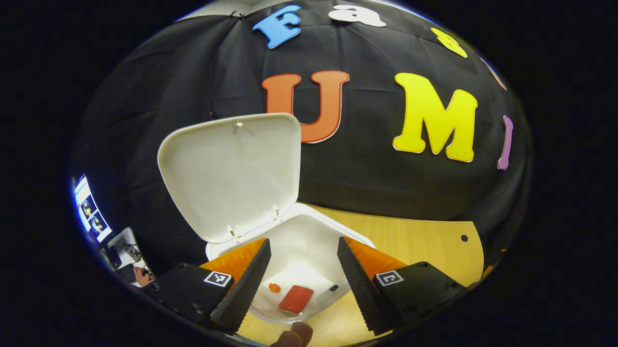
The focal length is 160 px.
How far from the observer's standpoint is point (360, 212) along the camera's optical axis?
0.585 m

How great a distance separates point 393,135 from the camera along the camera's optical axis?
416 millimetres

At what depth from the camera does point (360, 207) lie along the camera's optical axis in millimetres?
561

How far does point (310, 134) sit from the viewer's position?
49.5 cm

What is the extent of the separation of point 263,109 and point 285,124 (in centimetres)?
39.3

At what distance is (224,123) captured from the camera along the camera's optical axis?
0.144m

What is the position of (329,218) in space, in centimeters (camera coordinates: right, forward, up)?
(3.8, 28.2, -9.2)

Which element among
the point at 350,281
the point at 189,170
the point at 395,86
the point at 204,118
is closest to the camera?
the point at 350,281

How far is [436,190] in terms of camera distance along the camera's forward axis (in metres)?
0.426

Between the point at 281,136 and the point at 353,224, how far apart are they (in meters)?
0.469

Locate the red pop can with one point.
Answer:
[295,299]

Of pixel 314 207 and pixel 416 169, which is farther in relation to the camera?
pixel 314 207

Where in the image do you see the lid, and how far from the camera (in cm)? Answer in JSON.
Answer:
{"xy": [232, 174], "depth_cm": 18.3}

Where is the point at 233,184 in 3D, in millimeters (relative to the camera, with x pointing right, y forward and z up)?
(-102, 190, -14)

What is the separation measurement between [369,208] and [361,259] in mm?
503

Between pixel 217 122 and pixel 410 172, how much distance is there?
533mm

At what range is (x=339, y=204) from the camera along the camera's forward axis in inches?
22.95

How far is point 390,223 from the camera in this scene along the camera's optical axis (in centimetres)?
54.6

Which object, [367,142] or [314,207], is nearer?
[367,142]
